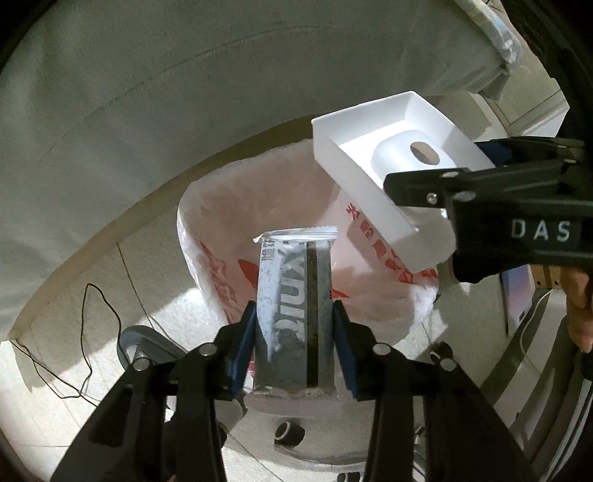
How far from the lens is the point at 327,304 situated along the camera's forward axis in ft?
0.37

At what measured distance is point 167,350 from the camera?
0.34 m

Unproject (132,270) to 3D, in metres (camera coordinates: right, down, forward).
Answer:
(-0.327, 0.043, 0.376)

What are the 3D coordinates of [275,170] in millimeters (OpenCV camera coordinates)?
(-19, -82, 227)

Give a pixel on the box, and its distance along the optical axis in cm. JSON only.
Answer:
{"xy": [355, 130], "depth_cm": 13.2}

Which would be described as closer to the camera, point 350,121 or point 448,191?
point 448,191

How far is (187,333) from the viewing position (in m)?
0.38

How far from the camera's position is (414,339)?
43.8cm

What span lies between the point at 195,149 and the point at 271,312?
16.9cm

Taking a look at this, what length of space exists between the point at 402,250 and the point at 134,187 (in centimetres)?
23.0

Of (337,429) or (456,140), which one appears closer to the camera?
(456,140)

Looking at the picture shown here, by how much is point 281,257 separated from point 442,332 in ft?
1.77

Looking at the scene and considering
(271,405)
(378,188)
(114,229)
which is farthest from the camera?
(114,229)

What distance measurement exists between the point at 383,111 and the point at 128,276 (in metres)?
0.49

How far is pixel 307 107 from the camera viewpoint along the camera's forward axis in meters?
0.22

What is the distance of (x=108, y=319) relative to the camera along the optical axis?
350mm

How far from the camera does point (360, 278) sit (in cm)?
34.8

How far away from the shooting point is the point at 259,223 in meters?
0.35

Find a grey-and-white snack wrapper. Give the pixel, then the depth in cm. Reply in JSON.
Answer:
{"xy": [292, 296], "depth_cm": 11.5}
